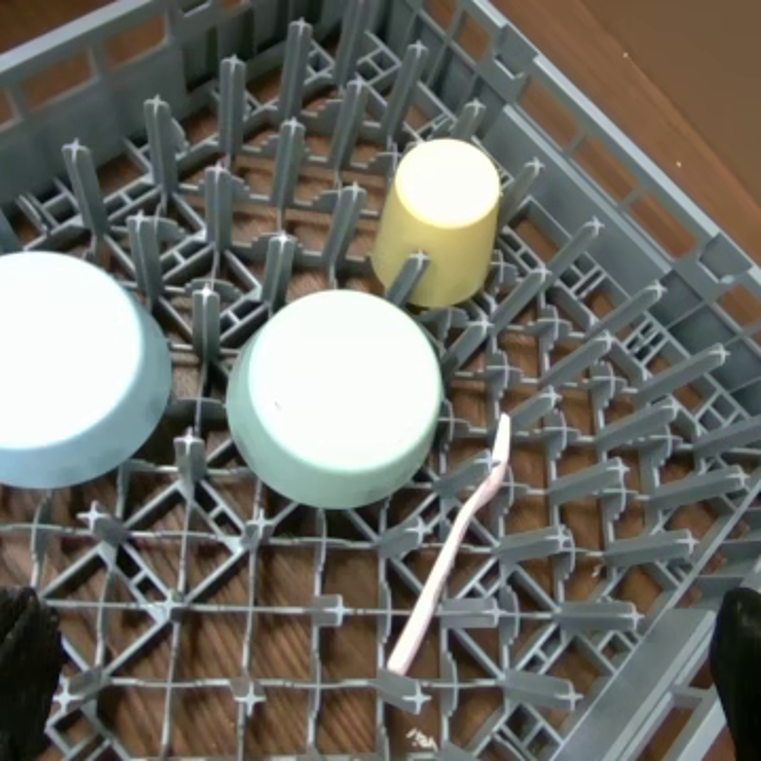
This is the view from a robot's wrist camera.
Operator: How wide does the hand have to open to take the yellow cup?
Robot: 6.4cm
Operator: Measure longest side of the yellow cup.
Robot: 10.1cm
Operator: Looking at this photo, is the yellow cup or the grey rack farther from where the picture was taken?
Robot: The grey rack
